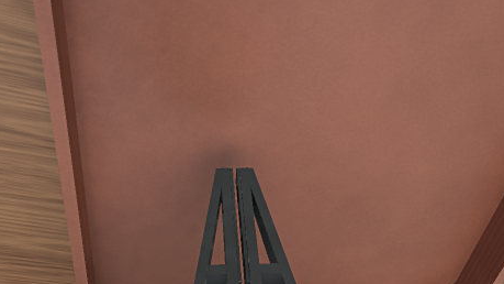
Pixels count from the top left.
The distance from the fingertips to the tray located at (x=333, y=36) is 5 centimeters.
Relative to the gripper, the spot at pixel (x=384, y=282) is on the right.
